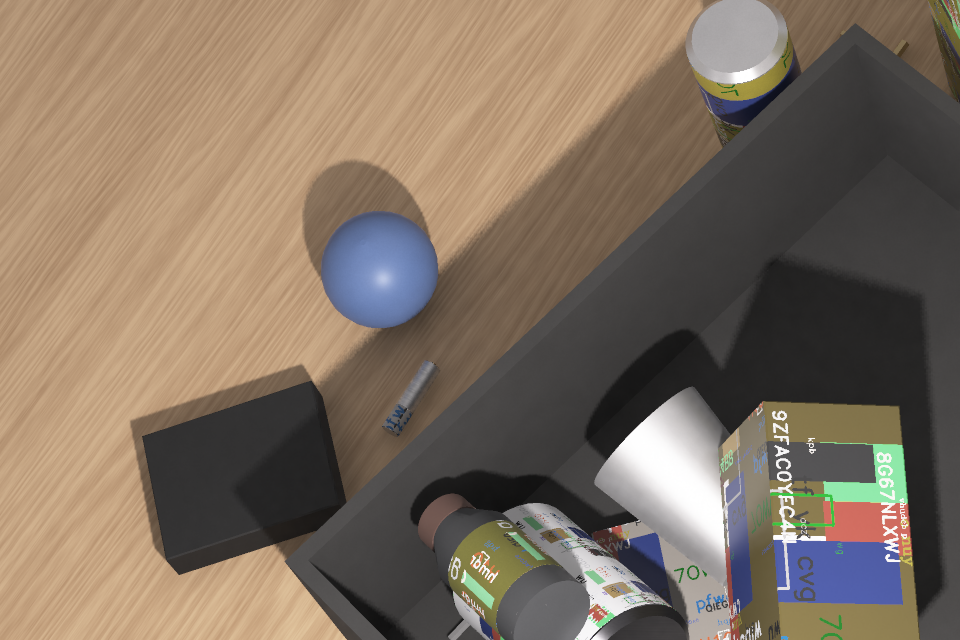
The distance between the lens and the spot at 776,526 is 1.5 metres.
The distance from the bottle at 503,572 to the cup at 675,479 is 0.1 metres.
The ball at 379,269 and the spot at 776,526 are 0.3 metres apart.
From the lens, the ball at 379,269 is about 1.7 metres away.
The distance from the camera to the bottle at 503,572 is 1.6 metres.
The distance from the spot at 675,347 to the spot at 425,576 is 0.2 metres.
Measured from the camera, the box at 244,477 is 1.7 metres away.
